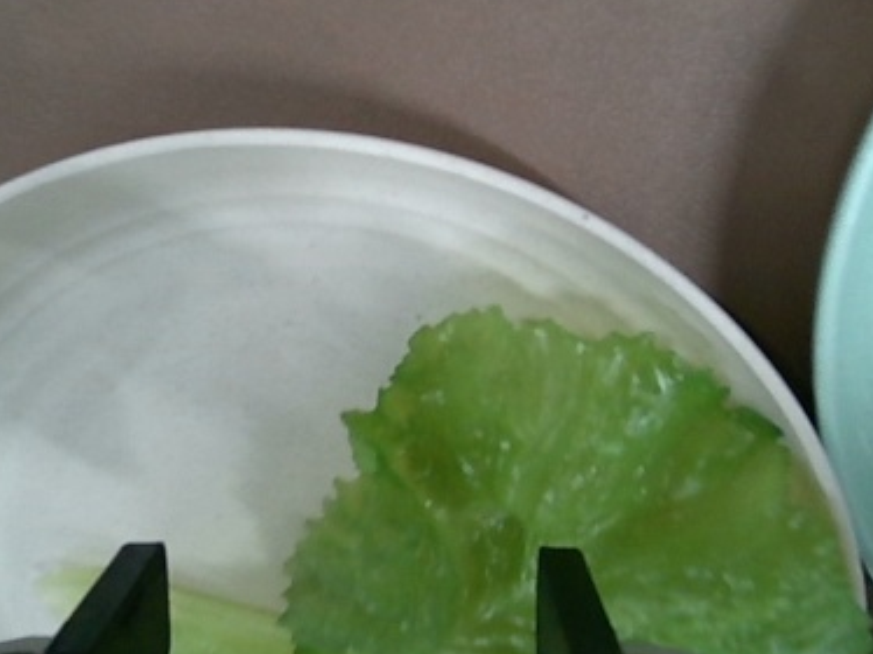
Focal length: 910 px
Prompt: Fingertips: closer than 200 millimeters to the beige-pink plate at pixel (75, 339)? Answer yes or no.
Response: yes

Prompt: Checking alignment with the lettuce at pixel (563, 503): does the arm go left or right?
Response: right

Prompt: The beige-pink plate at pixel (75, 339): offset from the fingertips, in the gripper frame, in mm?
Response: left: 56 millimeters / up: 48 millimeters / forward: 21 millimeters

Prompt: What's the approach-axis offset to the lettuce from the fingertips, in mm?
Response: 8 millimeters

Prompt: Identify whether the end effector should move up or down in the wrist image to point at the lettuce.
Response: up

